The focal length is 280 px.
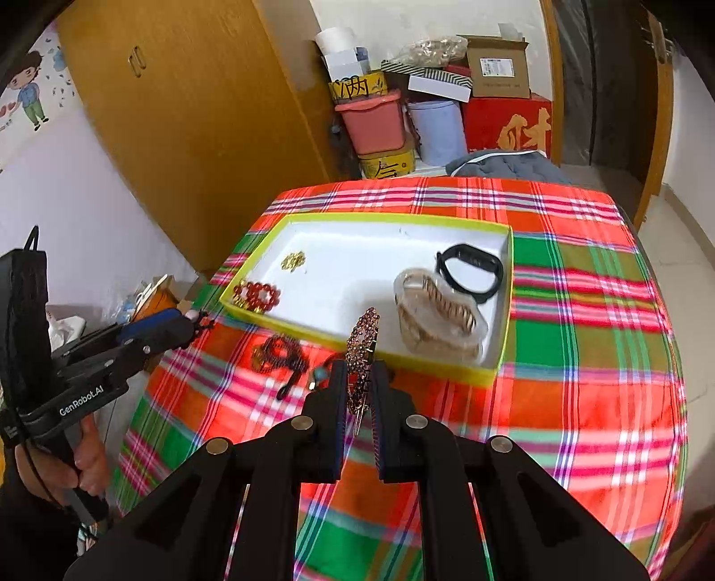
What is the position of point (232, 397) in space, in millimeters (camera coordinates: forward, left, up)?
(237, 119, -94)

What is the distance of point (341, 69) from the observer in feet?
2.22

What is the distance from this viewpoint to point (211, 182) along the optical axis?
76.6 cm

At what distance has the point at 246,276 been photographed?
1.023 feet

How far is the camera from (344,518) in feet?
0.49

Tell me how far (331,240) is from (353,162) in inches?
27.50

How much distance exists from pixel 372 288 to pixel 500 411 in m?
0.16

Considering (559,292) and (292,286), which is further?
(292,286)

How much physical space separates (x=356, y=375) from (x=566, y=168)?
5.812 feet

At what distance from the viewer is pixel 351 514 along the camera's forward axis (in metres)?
0.15

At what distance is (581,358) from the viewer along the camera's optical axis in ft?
0.54

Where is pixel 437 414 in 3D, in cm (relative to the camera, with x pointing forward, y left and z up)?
(18.1, -5.9, -8.2)

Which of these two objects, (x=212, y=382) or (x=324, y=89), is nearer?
(x=212, y=382)

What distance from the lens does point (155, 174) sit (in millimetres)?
735

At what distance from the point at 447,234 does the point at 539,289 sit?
0.358 ft

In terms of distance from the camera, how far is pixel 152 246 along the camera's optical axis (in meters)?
0.95

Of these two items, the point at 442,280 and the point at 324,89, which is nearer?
the point at 442,280

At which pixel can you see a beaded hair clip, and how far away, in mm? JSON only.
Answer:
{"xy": [364, 340], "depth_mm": 140}
